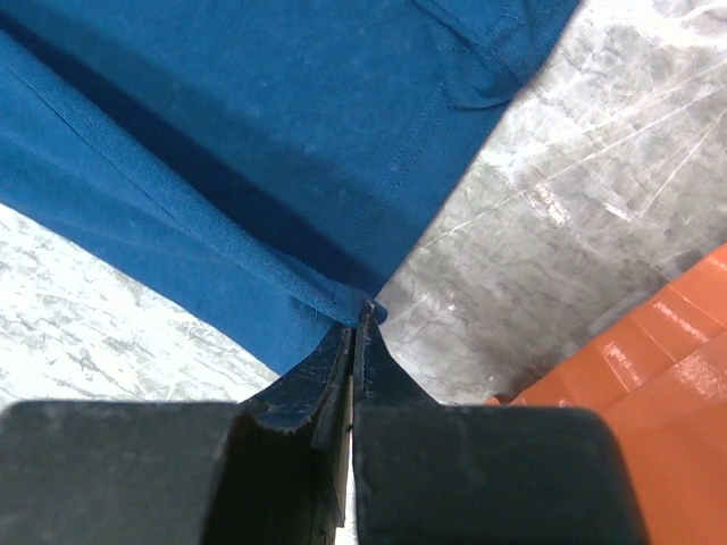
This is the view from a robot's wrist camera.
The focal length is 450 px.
Compared with pixel (503, 208), is pixel (508, 58) farther from the camera? no
Estimate depth: pixel (442, 225). 7.3 in
How far off is pixel (467, 310) from whoever took this picture? 7.8 in
Report the depth value at pixel (147, 220). 7.3 in
